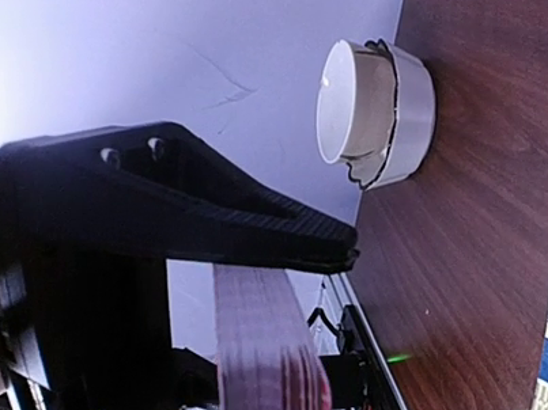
Find the distance between the spot at pixel (453, 330) and the camera.
33.1 cm
Compute the depth of the spot at pixel (182, 82) in camera coordinates.
52.2 cm
How much distance separates the camera from the spot at pixel (404, 319)?
41.8 cm
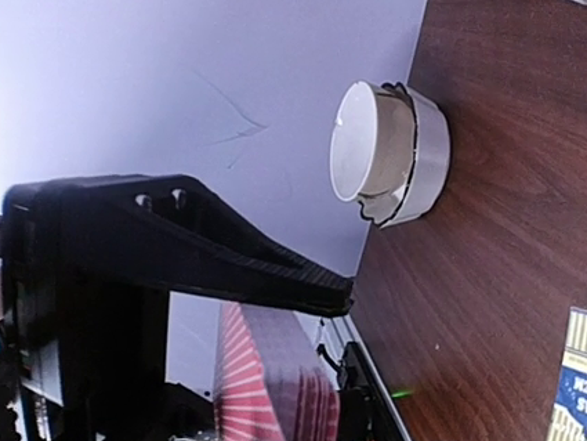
Find the distance between the spot at pixel (571, 109) and the camera.
26.2 cm
Compute the depth of the spot at pixel (571, 50) in camera coordinates.
25.9 cm
How much distance separates the camera from the spot at pixel (297, 85)?
53.5 cm
